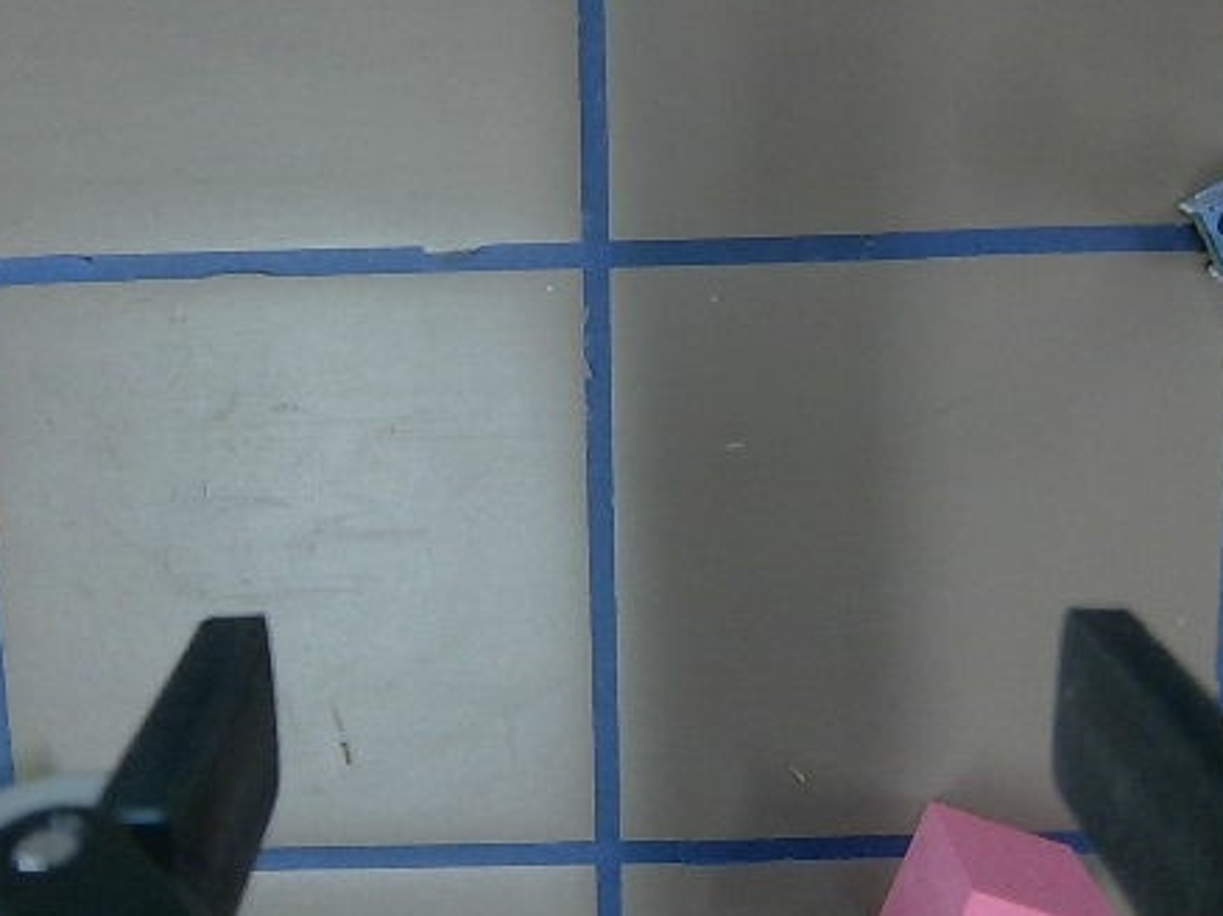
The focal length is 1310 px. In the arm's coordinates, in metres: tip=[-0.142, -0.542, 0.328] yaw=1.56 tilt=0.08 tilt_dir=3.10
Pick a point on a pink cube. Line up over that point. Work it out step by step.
Pink cube: at (998, 911)
Where the gripper would land: (620, 310)
Offset right in the picture ~ 0.128 m
Offset up in the picture ~ -0.207 m
Picture right, in the arm's axes = (cos(yaw), sin(yaw)) = (cos(1.56), sin(1.56)) = (0.011, 1.000)
Picture up, in the arm's axes = (-sin(yaw), cos(yaw)) = (-1.000, 0.011)
Move = offset right * picture right + offset up * picture up = 0.128 * (0.011, 1.000) + (-0.207) * (-1.000, 0.011) = (0.208, 0.126) m
New position = tip + move = (-0.142, -0.542) + (0.208, 0.126) = (0.066, -0.416) m
Distance to move = sqrt(0.208**2 + 0.126**2) = 0.243 m
Lined up already (within 0.02 m)? 0.243 >= 0.02, so no
